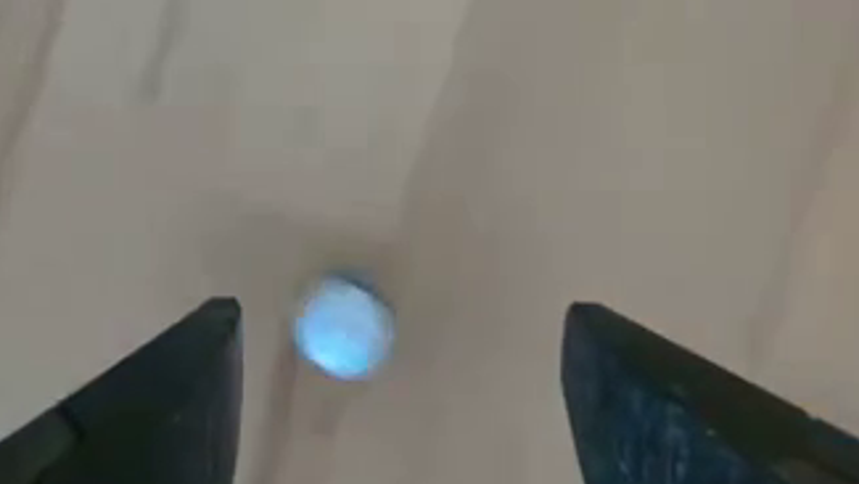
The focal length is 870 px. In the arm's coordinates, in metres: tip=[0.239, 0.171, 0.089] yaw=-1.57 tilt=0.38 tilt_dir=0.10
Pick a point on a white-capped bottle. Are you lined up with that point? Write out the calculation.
White-capped bottle: pixel (344, 331)
Spot straight below the gripper: (386, 288)
Error right in the image ≈ -0.009 m
Error up in the image ≈ -0.006 m
Image right, in the arm's axes = (cos(yaw), sin(yaw)) = (cos(-1.57), sin(-1.57)) = (0.001, -1.000)
Image up, in the arm's axes = (-sin(yaw), cos(yaw)) = (1.000, 0.001)
Move = error right × image right + error up × image up = -0.009 × (0.001, -1.000) + (-0.006) × (1.000, 0.001) = (-0.006, 0.009) m
Target = tip + move = (0.239, 0.171) + (-0.006, 0.009) = (0.233, 0.180) m
Length of the move = √((-0.006)² + 0.009²) = 0.011 m
Lined up (within 0.02 m)? 0.011 < 0.02, so yes
